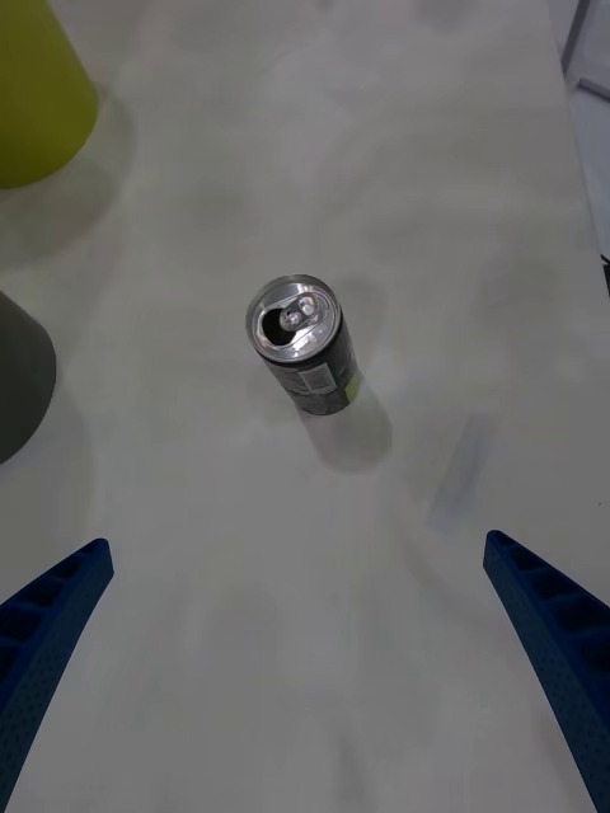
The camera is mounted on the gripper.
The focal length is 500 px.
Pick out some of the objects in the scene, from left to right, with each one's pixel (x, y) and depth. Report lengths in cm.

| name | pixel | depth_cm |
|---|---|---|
| yellow-green cylindrical container | [48, 100] | 44.3 |
| black soda can | [296, 323] | 26.8 |

